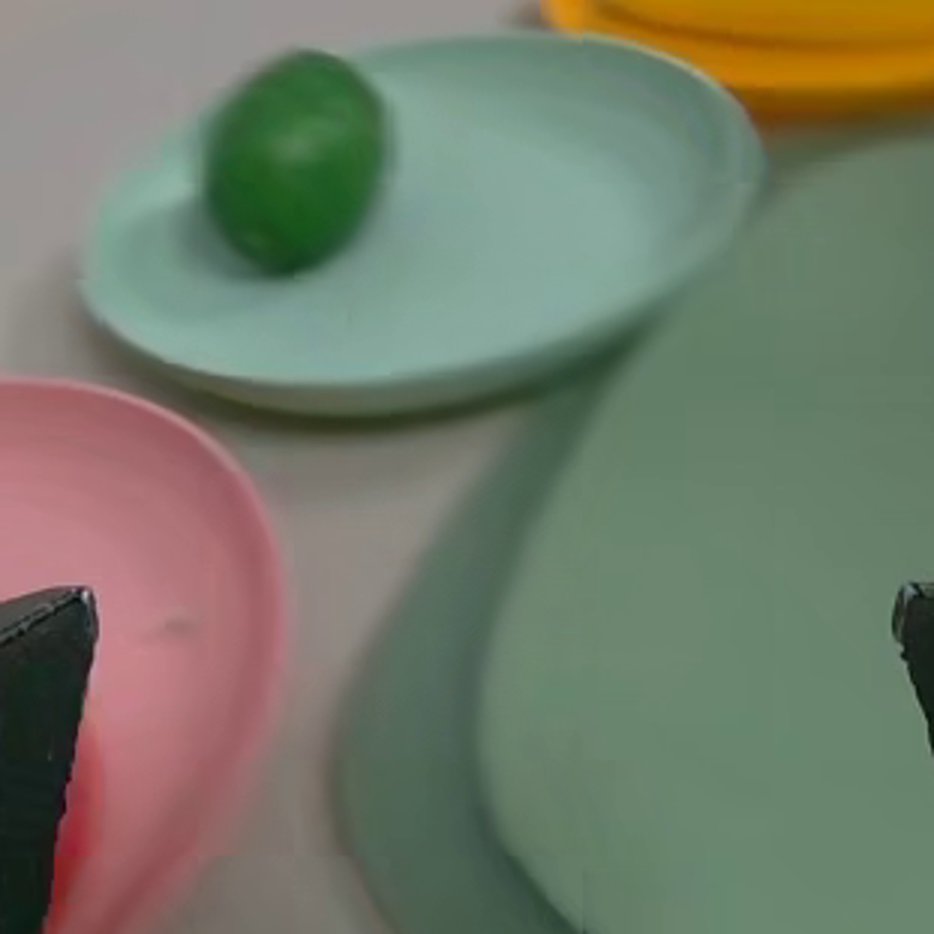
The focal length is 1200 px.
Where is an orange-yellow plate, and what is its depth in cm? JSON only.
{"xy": [788, 82], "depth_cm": 36.5}
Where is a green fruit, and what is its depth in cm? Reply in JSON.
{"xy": [301, 142], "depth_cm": 33.0}
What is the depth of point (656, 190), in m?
0.343
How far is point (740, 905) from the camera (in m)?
0.193
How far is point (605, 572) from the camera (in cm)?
24.9
